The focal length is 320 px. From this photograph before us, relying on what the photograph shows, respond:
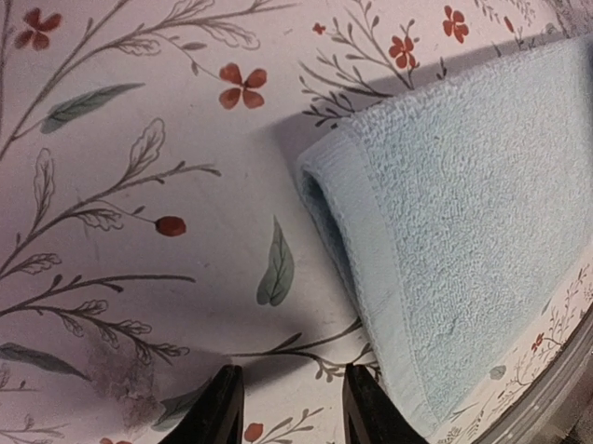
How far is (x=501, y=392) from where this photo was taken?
17.8 centimetres

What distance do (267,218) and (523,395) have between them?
28.5 centimetres

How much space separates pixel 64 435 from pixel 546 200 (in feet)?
0.810

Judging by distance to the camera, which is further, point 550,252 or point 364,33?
point 550,252

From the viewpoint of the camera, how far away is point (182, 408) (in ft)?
0.296

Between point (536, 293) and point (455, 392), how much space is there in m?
0.080

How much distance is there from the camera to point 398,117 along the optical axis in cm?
8.6

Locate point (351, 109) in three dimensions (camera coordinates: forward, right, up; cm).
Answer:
(9.2, 1.7, 3.4)

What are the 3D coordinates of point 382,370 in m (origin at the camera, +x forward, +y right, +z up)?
(0.105, 0.032, -0.054)

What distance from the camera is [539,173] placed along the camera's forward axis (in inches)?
5.12

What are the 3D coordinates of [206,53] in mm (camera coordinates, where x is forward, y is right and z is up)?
(74, -24, 45)

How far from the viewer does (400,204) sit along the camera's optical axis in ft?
0.304

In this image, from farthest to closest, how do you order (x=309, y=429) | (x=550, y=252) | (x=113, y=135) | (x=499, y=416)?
(x=499, y=416), (x=550, y=252), (x=309, y=429), (x=113, y=135)

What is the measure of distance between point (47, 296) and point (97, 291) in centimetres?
1.6

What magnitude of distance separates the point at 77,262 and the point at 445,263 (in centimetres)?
12.0

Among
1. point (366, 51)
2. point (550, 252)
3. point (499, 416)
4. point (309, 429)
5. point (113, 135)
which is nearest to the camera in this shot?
point (113, 135)

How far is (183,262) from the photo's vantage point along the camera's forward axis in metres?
0.083

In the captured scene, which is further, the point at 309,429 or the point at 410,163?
the point at 309,429

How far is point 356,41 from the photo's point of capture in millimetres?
88

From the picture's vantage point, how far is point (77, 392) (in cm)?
7.6

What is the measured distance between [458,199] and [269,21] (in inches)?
3.41

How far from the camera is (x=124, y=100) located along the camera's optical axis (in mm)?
69

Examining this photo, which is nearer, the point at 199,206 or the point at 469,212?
the point at 199,206
